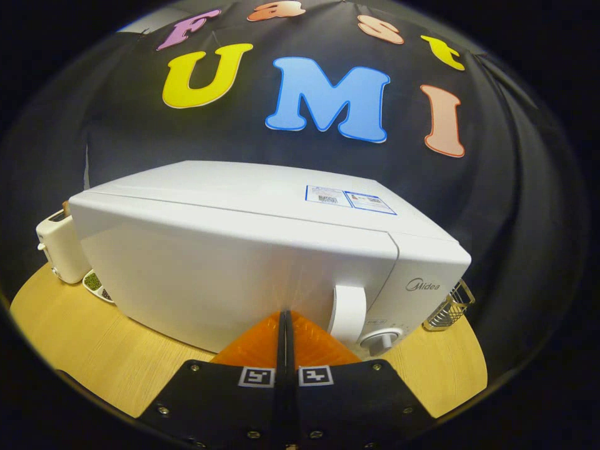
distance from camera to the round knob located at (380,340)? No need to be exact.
14 centimeters.
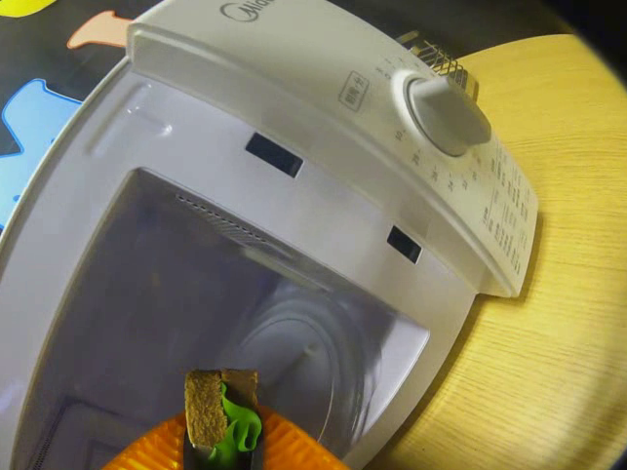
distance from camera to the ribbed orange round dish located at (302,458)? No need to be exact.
8 centimeters.
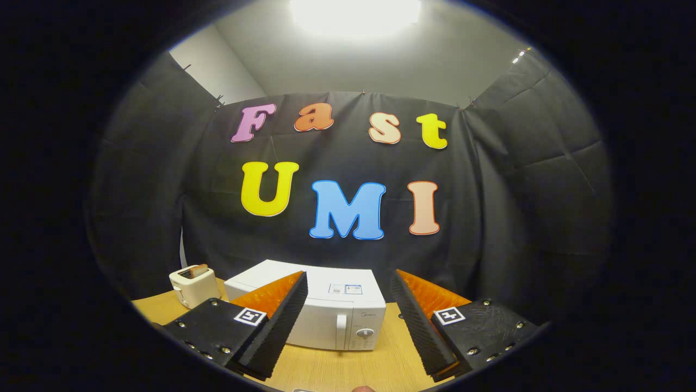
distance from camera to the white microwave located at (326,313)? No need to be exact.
30 centimeters.
